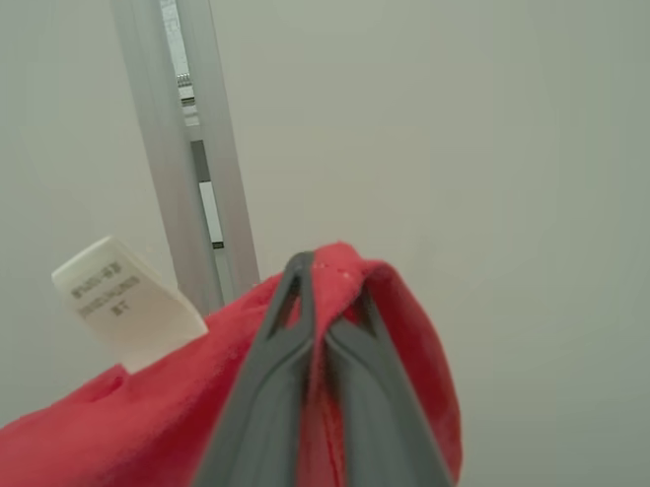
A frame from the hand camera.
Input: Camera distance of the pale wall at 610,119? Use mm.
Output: 389
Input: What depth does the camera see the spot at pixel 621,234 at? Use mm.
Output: 409
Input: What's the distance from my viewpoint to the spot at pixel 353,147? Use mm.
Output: 420
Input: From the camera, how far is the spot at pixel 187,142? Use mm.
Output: 440
